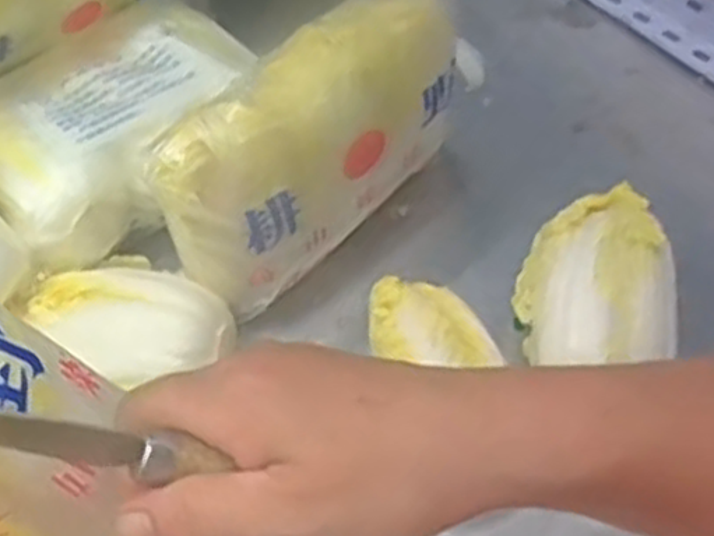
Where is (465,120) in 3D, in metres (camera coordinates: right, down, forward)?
(0.071, -0.096, 0.624)

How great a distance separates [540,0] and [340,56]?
254 millimetres

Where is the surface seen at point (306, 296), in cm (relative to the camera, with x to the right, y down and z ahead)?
(-3.1, 1.7, 58.0)

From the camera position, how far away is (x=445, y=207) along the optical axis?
59.8cm

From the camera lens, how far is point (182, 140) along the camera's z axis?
462 mm

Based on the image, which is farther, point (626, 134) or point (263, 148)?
point (626, 134)

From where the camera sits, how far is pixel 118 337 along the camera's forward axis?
1.640 ft

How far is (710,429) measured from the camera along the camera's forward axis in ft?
0.99

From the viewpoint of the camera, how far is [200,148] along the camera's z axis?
0.46 meters

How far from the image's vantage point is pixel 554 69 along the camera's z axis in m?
0.65

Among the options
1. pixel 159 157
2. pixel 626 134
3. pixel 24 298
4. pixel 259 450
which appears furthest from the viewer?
pixel 626 134

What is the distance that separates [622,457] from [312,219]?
0.26m

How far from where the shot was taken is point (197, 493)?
28.4cm

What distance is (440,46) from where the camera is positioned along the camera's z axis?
0.51 meters

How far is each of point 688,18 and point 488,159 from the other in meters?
0.17

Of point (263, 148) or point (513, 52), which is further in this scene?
point (513, 52)

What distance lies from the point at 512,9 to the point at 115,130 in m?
0.30

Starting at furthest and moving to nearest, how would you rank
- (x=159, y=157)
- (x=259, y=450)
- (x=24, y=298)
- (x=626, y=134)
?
(x=626, y=134) > (x=24, y=298) > (x=159, y=157) > (x=259, y=450)

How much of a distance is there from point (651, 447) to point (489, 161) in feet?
1.11

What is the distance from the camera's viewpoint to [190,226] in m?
0.48

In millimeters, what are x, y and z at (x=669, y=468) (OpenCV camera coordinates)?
(93, 60, 293)

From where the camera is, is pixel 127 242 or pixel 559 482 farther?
pixel 127 242

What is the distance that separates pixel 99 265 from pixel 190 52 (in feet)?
0.47
